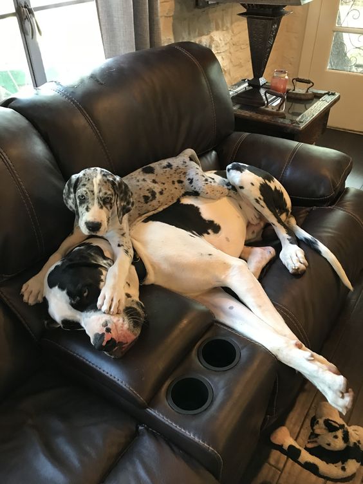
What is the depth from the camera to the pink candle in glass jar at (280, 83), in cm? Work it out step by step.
Edge pixels: (280, 69), (280, 93)
Real size across the view ≈ 15.1 cm
Size in pixels = 93 - 69 = 24 px
Focal length ≈ 410 px
Distance from the camera = focal length × real size / size in pixels = 410 × 15.1 / 24 = 258.0 cm
